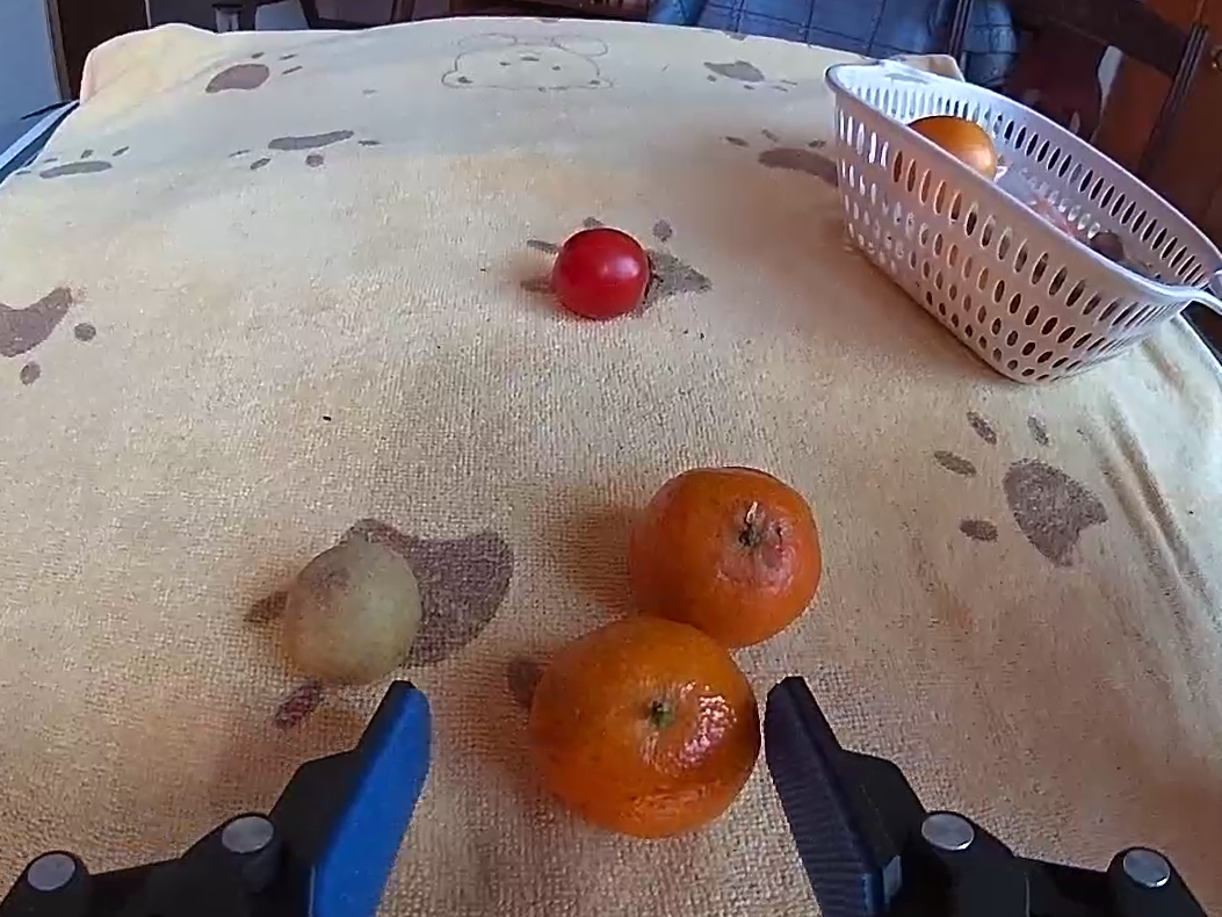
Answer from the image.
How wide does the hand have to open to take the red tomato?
3.1 centimetres
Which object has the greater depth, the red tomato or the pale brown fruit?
the red tomato
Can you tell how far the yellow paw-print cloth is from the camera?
16.8 centimetres
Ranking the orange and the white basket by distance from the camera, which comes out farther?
the white basket
